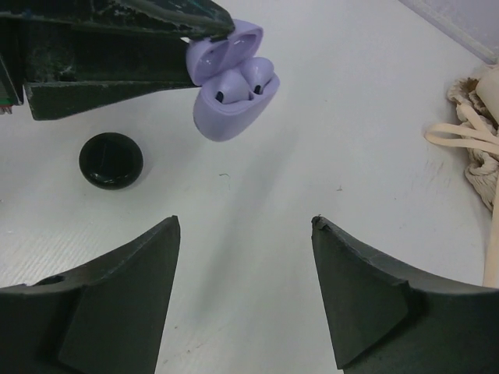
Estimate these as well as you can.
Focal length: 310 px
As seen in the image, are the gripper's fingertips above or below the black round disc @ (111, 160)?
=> The gripper's fingertips appear below the black round disc @ (111, 160) in the image.
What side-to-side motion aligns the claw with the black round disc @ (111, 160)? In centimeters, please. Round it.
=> From here, 11 cm left.
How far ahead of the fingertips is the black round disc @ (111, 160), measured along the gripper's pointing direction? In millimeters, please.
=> Roughly 90 mm.
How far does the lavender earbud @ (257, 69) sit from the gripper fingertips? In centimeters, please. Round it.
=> Close to 7 cm.
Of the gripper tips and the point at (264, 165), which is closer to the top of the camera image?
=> The point at (264, 165) is nearer the top of the camera image than the gripper tips.
